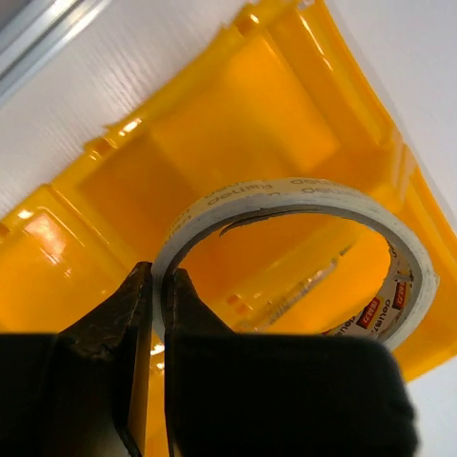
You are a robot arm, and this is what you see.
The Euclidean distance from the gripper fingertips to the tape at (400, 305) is 9.0 cm.
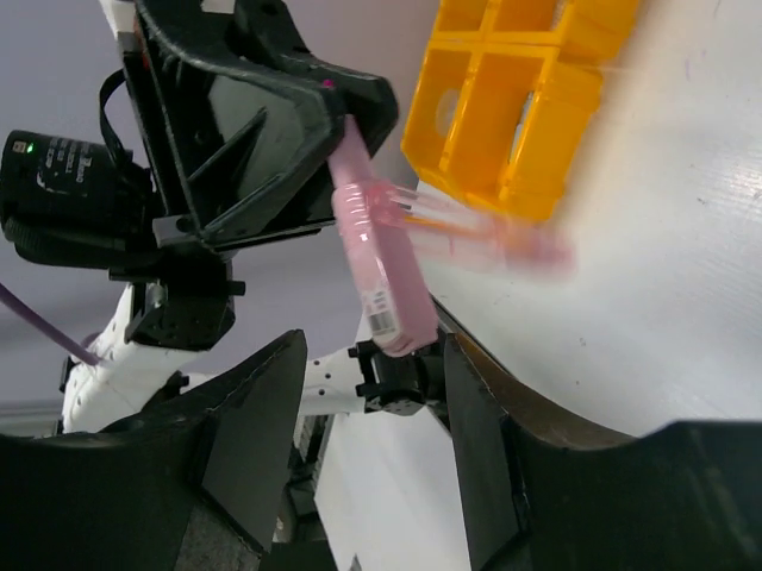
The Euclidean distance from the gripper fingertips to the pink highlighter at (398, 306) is 3.3 cm.
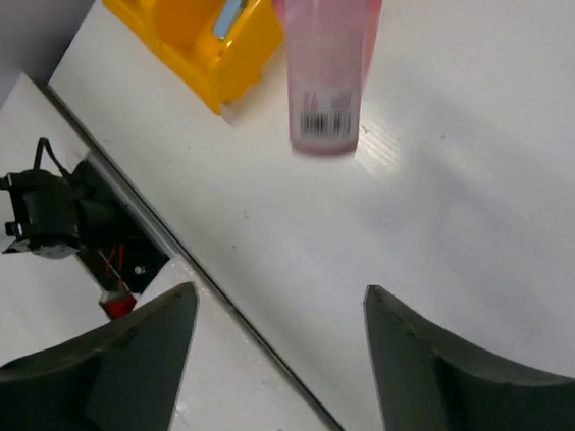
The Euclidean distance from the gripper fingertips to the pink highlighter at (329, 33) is 8.9 cm.
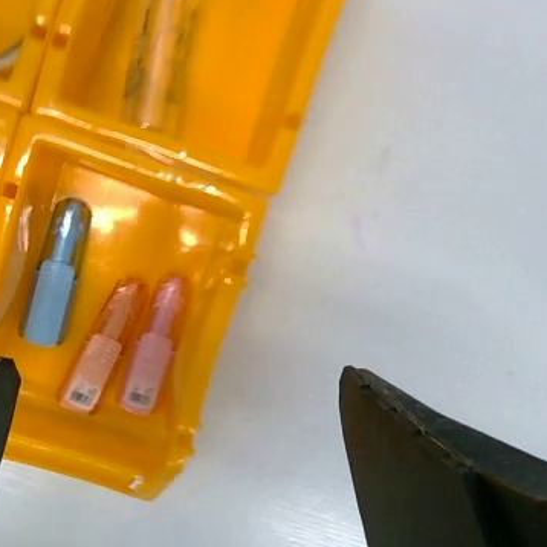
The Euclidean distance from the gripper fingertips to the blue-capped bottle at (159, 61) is 22.4 cm.
